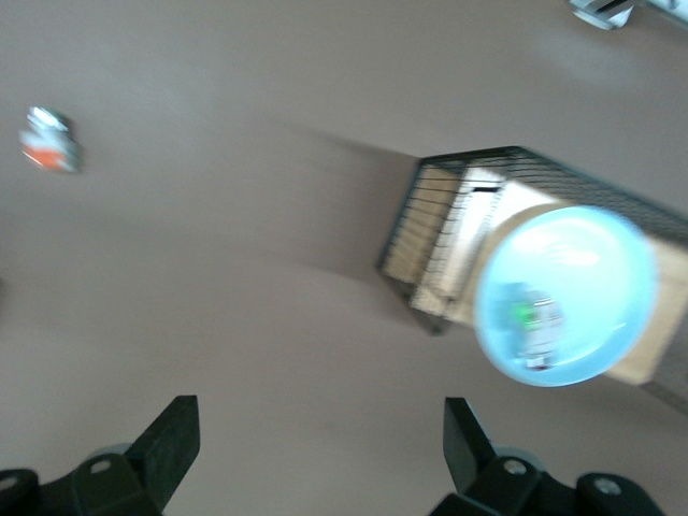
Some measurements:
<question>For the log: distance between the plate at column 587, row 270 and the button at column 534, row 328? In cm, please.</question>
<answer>approximately 9.0 centimetres</answer>
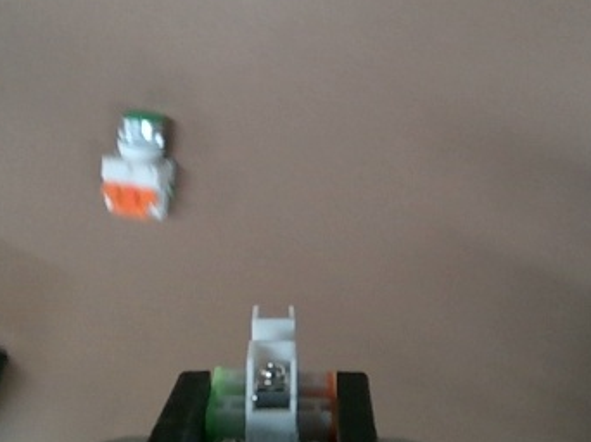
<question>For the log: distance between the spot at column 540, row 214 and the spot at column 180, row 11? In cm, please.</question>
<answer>approximately 25.5 centimetres</answer>
